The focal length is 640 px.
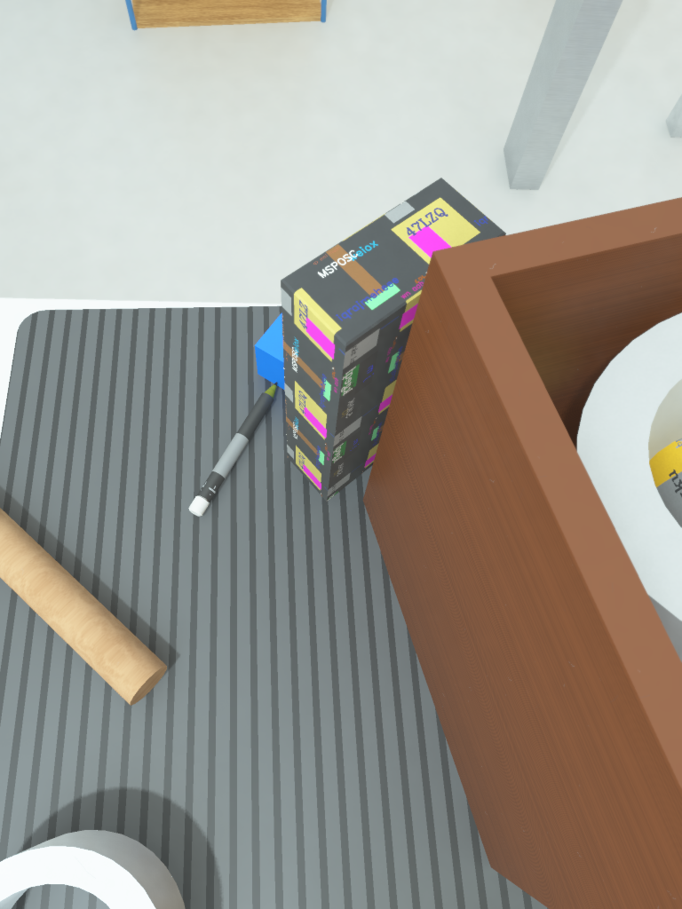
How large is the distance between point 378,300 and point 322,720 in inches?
8.78

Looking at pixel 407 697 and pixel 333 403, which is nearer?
pixel 333 403

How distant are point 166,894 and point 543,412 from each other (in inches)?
10.64

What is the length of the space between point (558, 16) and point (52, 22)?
131.5 centimetres

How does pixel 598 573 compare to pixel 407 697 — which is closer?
pixel 598 573

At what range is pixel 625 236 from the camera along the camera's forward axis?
0.635 feet

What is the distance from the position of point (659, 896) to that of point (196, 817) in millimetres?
231

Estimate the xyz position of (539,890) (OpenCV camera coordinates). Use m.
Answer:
(0.077, 0.170, 0.249)

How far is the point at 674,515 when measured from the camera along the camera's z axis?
0.25m

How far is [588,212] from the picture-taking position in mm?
1568

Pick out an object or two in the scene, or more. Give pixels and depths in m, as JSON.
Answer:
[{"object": "pen", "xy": [233, 452], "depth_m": 0.386}]

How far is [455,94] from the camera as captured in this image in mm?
1706

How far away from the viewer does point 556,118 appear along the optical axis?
4.582 feet

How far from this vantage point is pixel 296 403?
316 millimetres

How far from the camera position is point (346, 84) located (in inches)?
66.73

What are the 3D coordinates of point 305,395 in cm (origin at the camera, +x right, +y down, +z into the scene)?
(-1.7, -2.7, 29.8)

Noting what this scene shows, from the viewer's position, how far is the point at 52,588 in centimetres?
33.2

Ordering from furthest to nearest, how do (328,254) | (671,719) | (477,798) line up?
(477,798)
(328,254)
(671,719)
